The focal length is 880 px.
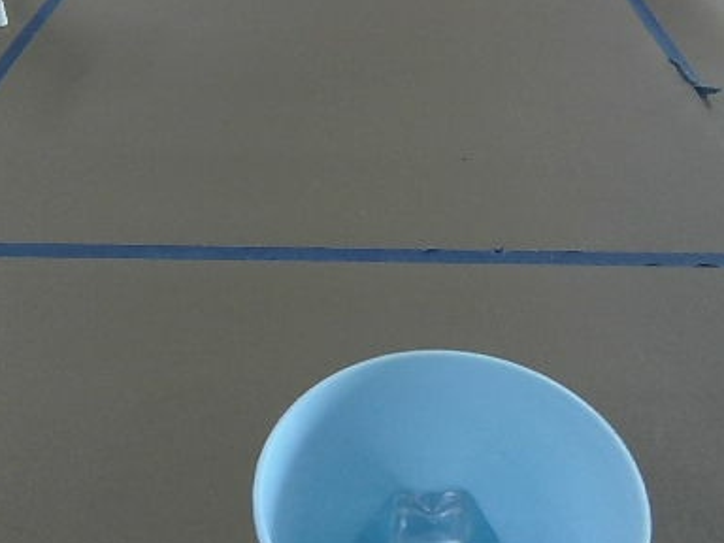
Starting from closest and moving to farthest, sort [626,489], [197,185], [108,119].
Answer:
[626,489], [197,185], [108,119]

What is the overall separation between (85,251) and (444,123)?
20.0 centimetres

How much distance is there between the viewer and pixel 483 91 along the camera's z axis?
498mm

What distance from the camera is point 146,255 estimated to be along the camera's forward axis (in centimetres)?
36.9

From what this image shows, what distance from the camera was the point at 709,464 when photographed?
0.931ft

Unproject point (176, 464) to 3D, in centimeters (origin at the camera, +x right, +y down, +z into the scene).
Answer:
(-5.9, 6.2, 28.2)

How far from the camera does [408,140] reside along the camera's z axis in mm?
453

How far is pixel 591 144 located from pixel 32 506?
318 millimetres

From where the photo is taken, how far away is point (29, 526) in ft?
0.86

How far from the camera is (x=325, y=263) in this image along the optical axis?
0.37 metres

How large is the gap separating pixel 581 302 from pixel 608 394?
2.05 inches

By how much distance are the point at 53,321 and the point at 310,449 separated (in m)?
0.18

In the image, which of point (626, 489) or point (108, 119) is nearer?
point (626, 489)

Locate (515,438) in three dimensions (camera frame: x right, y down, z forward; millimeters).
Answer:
(35, 38, 200)

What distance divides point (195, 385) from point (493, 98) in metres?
0.26

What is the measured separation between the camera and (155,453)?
28.5cm

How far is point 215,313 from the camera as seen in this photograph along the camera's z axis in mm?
340

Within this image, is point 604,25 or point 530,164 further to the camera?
point 604,25

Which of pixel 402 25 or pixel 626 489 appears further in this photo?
pixel 402 25

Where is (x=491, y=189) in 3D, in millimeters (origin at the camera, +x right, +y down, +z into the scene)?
(61, -39, 416)

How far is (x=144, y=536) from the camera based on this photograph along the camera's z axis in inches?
10.24

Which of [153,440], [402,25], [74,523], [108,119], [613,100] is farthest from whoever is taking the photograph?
[402,25]

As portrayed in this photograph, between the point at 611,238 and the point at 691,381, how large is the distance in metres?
0.09
